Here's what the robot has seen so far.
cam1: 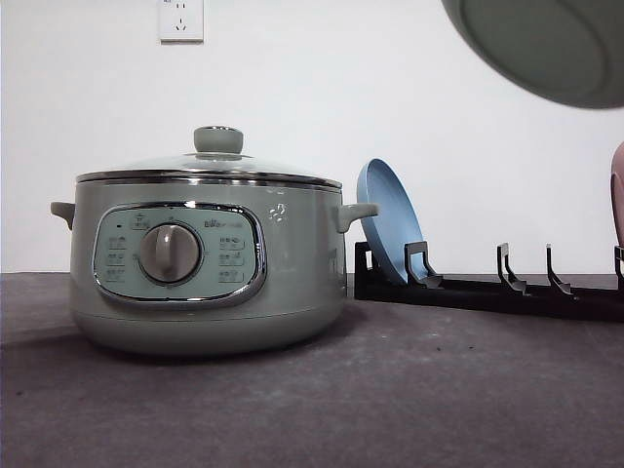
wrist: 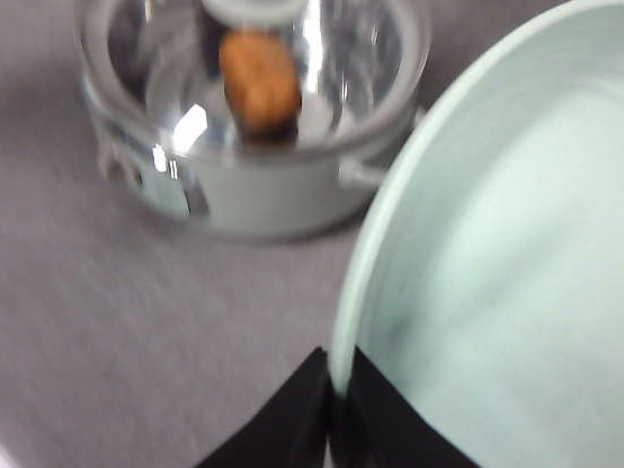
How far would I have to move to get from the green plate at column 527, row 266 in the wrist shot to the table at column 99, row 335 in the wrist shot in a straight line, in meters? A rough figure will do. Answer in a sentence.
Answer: The table at column 99, row 335 in the wrist shot lies at a distance from the green plate at column 527, row 266 in the wrist shot of about 0.33 m.
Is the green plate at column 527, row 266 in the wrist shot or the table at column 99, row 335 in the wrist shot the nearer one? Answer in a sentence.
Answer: Between the green plate at column 527, row 266 in the wrist shot and the table at column 99, row 335 in the wrist shot, the one closer to the camera is the green plate.
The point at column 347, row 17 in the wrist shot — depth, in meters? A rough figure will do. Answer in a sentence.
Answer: Relative to the camera, the point at column 347, row 17 in the wrist shot sits at a depth of 0.41 m.
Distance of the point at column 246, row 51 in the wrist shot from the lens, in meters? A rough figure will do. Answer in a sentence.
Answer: The distance from the camera to the point at column 246, row 51 in the wrist shot is 0.39 m.
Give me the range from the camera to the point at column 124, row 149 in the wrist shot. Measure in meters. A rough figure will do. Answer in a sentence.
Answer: Judging by eye, the point at column 124, row 149 in the wrist shot is 0.33 m from the camera.
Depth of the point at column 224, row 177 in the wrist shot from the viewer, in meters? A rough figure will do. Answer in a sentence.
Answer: The distance between the lens and the point at column 224, row 177 in the wrist shot is 0.32 m.
